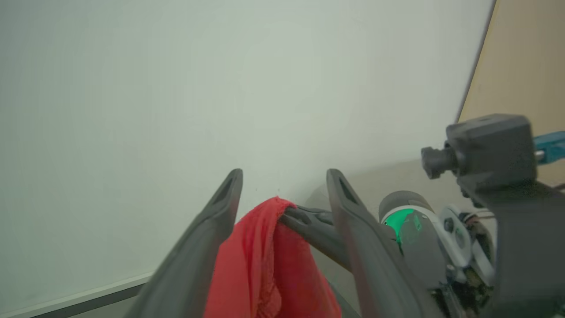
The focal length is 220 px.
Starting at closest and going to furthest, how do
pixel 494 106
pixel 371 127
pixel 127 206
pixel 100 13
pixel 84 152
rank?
pixel 100 13 → pixel 84 152 → pixel 127 206 → pixel 371 127 → pixel 494 106

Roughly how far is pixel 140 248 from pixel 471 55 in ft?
5.733

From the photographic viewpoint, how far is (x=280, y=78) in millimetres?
620

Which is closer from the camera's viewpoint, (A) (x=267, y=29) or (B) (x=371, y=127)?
(A) (x=267, y=29)

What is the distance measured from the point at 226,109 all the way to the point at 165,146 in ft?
0.575

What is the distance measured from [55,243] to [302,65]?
764 mm

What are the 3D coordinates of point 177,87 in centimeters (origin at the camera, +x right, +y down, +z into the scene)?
(-24.2, -15.4, 49.2)

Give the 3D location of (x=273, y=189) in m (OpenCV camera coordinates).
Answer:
(-0.032, 0.123, 0.744)

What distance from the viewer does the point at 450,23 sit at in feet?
3.023

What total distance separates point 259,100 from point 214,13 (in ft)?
0.761

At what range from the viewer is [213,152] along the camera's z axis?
0.590m

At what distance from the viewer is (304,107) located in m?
0.700

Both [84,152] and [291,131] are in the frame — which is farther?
[291,131]

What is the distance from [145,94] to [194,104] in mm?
106

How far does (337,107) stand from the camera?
0.773 meters

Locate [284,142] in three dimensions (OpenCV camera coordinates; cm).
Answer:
(0.6, -3.6, 70.3)

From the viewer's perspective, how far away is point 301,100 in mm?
683

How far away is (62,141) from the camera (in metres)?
0.412

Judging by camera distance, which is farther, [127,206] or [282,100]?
[282,100]

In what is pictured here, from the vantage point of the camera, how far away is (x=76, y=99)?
15.93 inches

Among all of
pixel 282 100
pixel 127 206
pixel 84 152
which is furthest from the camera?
pixel 282 100

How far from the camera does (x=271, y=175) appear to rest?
2.369 feet

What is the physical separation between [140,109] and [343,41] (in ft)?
1.996
